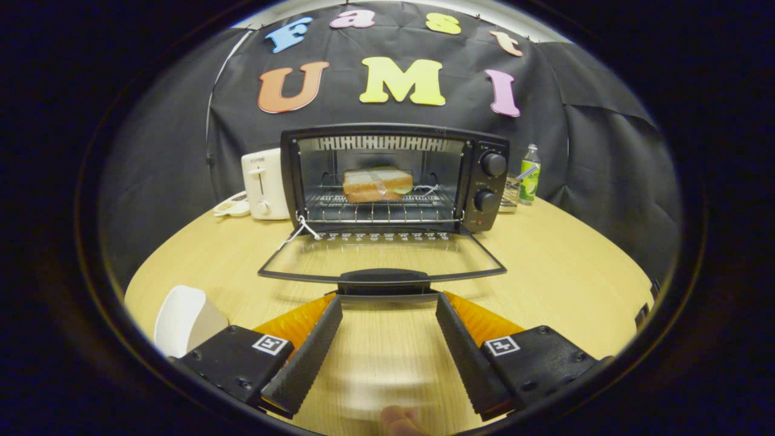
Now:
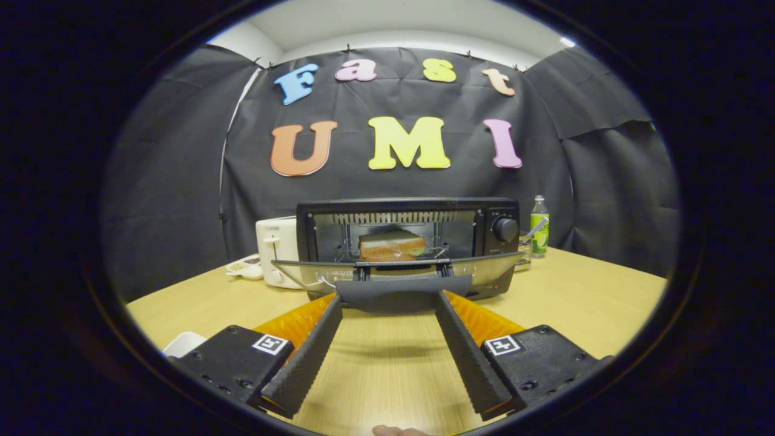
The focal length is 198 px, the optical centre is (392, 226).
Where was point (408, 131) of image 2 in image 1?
[403, 70]
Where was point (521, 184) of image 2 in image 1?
[517, 133]
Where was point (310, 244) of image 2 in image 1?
[295, 170]
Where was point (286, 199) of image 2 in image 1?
[273, 134]
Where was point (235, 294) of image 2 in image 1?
[224, 234]
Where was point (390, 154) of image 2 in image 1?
[382, 89]
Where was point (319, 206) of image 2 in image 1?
[304, 131]
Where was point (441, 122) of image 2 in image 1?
[439, 65]
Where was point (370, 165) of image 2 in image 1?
[361, 98]
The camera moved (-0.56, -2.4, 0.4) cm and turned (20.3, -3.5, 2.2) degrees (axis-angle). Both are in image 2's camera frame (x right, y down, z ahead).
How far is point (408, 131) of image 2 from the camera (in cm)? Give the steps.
Same point in image 1: (403, 70)
Lens distortion: too large to triangulate
Depth ~ 76.9 cm
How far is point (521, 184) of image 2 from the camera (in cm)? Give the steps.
Same point in image 1: (517, 133)
Lens distortion: too large to triangulate
Depth ~ 75.7 cm
